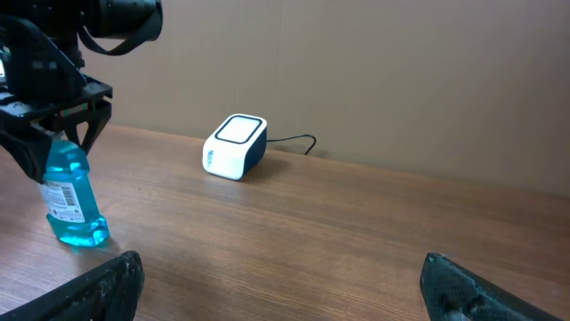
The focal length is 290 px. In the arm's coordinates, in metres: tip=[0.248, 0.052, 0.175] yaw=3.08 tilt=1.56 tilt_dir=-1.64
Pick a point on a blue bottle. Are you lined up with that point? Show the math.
Blue bottle: at (73, 201)
Going straight down, the gripper lands: below the image
Gap right in the image ≈ -0.233 m
Gap up in the image ≈ 0.204 m
Image right, in the arm's axes = (cos(yaw), sin(yaw)) = (cos(3.08), sin(3.08)) = (-0.998, 0.062)
Image up, in the arm's axes = (-sin(yaw), cos(yaw)) = (-0.062, -0.998)
Move = gap right × image right + gap up × image up = -0.233 × (-0.998, 0.062) + 0.204 × (-0.062, -0.998) = (0.220, -0.218) m
Target = tip + move = (0.248, 0.052) + (0.220, -0.218) = (0.468, -0.166) m
Distance to move = √(0.220² + (-0.218)²) = 0.310 m
Lined up (within 0.02 m)? 0.310 ≥ 0.02, so no
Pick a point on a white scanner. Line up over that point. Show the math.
White scanner: at (237, 145)
Going straight down, the gripper lands: below the image
Gap right in the image ≈ -0.076 m
Gap up in the image ≈ 0.412 m
Image right, in the arm's axes = (cos(yaw), sin(yaw)) = (cos(3.08), sin(3.08)) = (-0.998, 0.062)
Image up, in the arm's axes = (-sin(yaw), cos(yaw)) = (-0.062, -0.998)
Move = gap right × image right + gap up × image up = -0.076 × (-0.998, 0.062) + 0.412 × (-0.062, -0.998) = (0.050, -0.416) m
Target = tip + move = (0.248, 0.052) + (0.050, -0.416) = (0.298, -0.364) m
Distance to move = √(0.050² + (-0.416)²) = 0.419 m
Lined up before the move (within 0.02 m)? 0.419 ≥ 0.02, so no
